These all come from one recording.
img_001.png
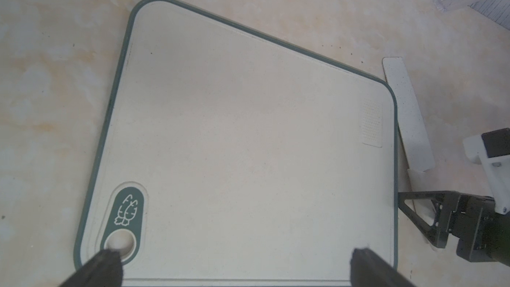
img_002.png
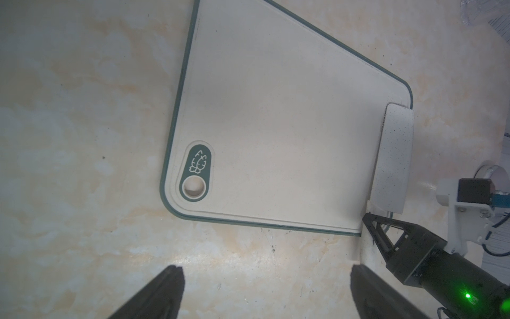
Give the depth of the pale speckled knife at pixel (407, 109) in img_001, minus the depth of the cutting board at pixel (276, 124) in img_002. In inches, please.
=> 6.0 inches
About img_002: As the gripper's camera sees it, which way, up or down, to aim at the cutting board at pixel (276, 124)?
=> Up
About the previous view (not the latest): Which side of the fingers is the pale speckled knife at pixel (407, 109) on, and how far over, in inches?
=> Right: 12.2 inches
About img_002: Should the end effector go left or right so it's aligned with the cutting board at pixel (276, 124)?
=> Right
